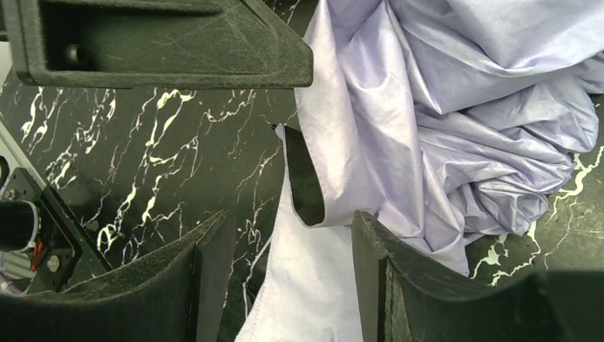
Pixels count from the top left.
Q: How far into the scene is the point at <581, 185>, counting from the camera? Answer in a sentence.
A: Seen from the camera, the point at <581, 185> lies at a depth of 220 millimeters.
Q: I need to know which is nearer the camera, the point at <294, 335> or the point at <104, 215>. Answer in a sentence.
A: Between the point at <294, 335> and the point at <104, 215>, the one closer to the camera is the point at <294, 335>.
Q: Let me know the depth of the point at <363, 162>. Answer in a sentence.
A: From the lens, the point at <363, 162> is about 167 millimeters away.
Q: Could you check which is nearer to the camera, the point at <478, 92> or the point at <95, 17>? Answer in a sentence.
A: Of the two, the point at <478, 92> and the point at <95, 17>, the one nearest the camera is the point at <95, 17>.
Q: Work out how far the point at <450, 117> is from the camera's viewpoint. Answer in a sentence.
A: The point at <450, 117> sits 186 millimeters from the camera.
